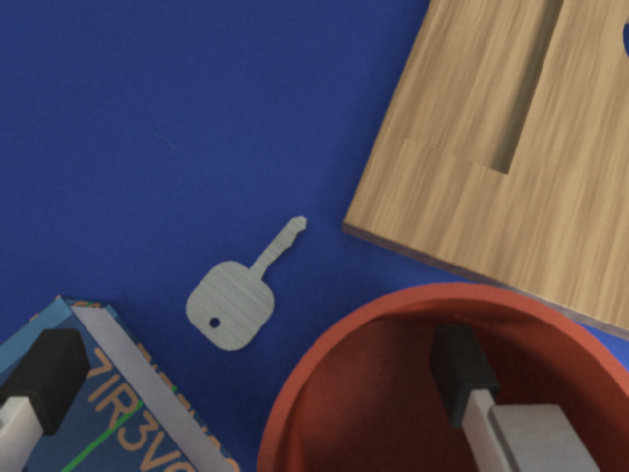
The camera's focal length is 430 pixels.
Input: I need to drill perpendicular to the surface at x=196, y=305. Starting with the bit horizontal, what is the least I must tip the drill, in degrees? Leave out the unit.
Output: 90
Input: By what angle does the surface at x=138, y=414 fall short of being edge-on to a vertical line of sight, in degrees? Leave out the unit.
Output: 90
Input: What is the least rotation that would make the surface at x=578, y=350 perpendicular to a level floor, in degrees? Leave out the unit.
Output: 2
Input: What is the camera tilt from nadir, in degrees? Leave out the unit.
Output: 12
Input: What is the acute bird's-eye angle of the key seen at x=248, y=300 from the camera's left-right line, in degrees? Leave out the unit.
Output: 51
